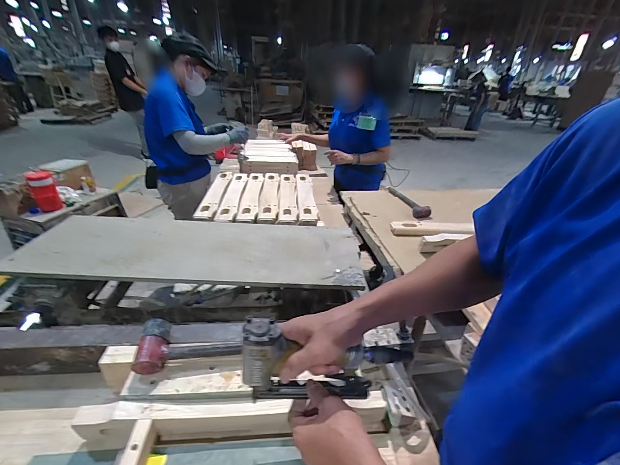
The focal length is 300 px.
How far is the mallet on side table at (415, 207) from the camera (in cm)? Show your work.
Edges: (386, 187), (431, 211)
True span: about 24.1 cm
Span in the image = sqrt((431 - 386)^2 + (211 - 187)^2) = 51 px
Distance = focal length * true span / span in the image = 300 * 24.1 / 51 = 141.8 cm
